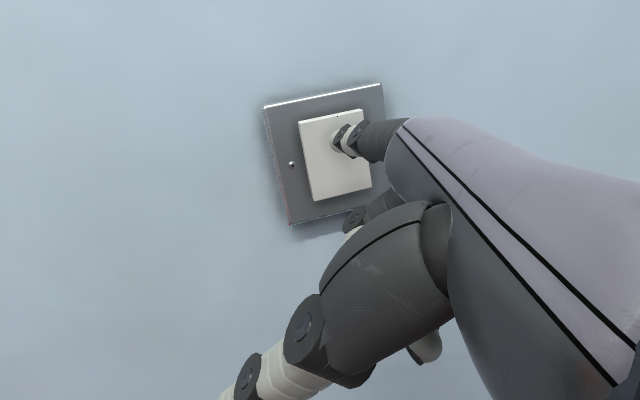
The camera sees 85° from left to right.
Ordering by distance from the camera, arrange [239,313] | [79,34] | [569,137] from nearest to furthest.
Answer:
[79,34], [239,313], [569,137]

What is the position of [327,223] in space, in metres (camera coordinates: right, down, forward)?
(0.006, 0.018, 0.268)

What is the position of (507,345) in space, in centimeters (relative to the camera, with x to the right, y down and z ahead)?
(2.9, 2.2, 5.3)

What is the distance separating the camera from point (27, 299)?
23.4 cm

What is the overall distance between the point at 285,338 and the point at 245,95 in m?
0.176

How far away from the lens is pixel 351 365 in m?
0.090

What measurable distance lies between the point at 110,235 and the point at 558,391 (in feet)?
0.843

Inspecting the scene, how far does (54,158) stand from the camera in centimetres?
22.0

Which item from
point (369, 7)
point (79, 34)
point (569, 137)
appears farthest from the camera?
point (569, 137)

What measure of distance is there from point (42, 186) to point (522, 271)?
0.267m

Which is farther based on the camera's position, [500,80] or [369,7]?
[500,80]

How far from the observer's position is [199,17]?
0.220 meters

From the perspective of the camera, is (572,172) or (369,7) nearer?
(572,172)

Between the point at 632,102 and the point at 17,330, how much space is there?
1.672 feet

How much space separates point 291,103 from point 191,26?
77mm

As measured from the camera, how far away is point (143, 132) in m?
0.227

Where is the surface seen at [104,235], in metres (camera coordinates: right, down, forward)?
(-0.145, 0.024, 0.236)

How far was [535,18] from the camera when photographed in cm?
26.8

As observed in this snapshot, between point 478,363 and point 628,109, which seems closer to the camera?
point 478,363

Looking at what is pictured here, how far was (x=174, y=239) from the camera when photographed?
0.246 metres

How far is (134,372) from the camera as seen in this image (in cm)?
26.1

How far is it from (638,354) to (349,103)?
0.714 feet

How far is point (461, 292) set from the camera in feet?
0.208
